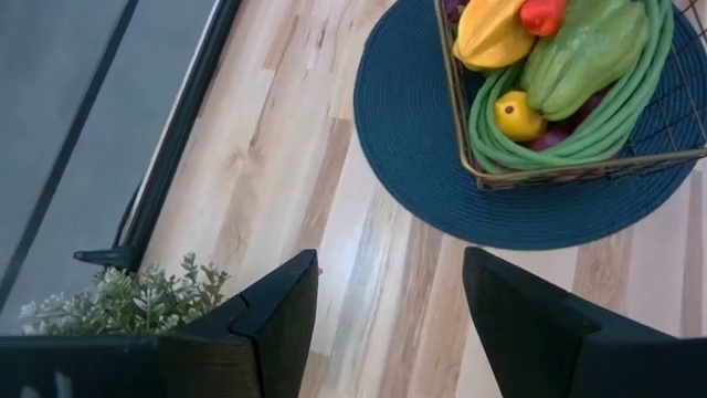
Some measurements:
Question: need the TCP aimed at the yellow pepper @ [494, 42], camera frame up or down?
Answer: Up

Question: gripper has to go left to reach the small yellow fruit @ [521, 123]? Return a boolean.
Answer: False

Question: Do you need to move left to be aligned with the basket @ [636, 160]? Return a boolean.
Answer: False

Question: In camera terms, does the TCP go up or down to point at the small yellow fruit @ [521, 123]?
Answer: Up

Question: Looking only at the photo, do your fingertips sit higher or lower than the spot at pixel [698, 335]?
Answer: Higher

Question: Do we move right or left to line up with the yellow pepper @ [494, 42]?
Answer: Right

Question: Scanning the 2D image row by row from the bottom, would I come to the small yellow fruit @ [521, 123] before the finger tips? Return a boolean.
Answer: False

